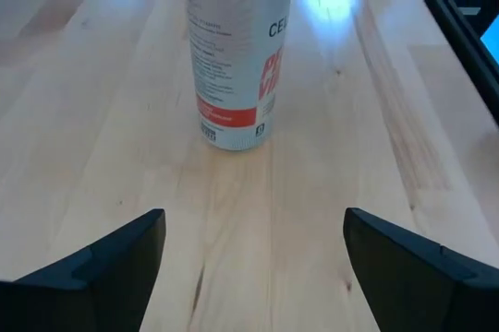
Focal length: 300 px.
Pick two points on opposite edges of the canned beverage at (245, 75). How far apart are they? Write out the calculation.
True size ≈ 5.4 cm
Edge pixels: (194, 75), (278, 75)
Size in the image = 278 - 194 = 84 px
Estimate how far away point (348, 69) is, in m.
0.291
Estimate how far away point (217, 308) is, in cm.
17.2
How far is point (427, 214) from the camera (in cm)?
20.3
